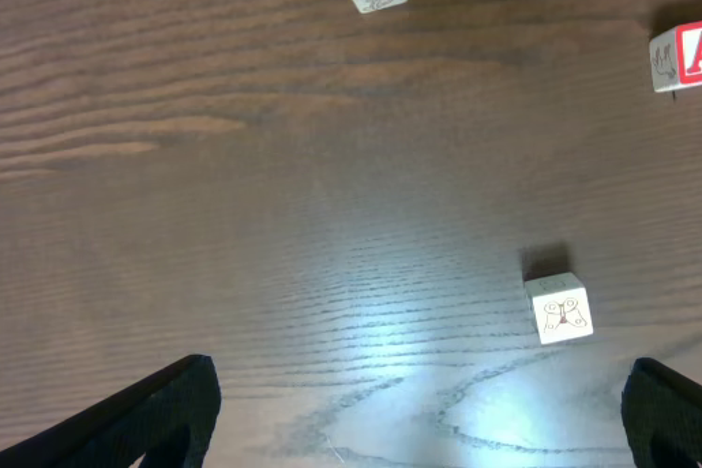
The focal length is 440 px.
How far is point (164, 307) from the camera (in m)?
0.30
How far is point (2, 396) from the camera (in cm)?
31.9
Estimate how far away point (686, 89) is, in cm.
25.5
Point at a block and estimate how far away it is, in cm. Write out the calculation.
Location: (556, 291)
Edge pixels: (535, 313), (588, 301)
Span in the image = √((588 - 535)² + (313 - 301)²) = 54 px
Real span ≈ 3.0 cm
Distance = focal length × real span / span in the image = 440 × 3.0 / 54 = 24.4 cm
